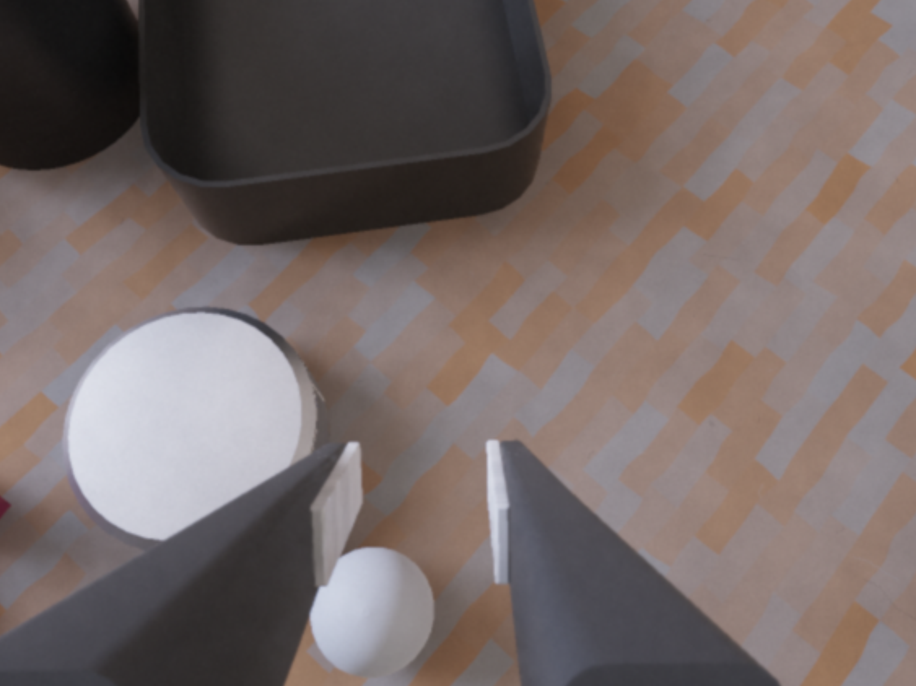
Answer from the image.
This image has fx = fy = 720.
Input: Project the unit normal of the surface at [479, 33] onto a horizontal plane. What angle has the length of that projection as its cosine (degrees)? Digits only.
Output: 90
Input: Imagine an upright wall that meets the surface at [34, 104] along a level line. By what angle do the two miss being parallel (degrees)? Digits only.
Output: 2
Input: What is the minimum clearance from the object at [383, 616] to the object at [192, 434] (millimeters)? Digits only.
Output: 24
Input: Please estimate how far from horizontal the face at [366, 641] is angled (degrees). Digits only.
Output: 25
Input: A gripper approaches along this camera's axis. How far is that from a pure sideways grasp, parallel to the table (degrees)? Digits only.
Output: 71
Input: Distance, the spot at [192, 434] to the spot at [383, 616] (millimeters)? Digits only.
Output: 86
